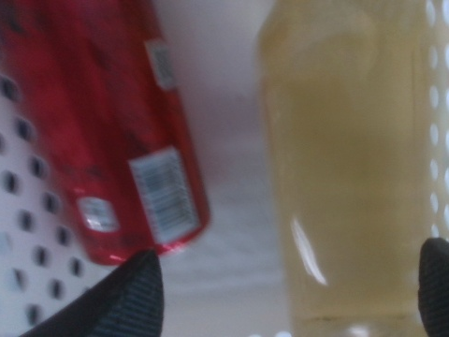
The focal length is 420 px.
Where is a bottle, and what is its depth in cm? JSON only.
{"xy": [341, 50], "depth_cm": 20.4}
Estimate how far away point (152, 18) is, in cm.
18.2
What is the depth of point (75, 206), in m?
0.177
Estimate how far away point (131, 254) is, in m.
0.181
